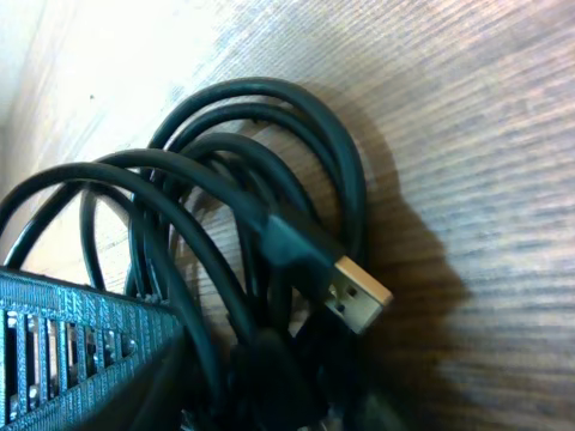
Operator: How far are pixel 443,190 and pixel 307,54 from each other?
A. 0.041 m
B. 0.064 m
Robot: B.
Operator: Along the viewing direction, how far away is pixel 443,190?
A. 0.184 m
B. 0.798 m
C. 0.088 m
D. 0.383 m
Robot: C.
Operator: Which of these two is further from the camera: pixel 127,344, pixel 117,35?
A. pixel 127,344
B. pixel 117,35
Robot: B.
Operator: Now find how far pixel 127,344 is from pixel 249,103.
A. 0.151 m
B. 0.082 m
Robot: B.
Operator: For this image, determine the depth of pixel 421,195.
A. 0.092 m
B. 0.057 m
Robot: A.
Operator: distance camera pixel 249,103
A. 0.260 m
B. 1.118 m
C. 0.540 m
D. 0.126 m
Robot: D.
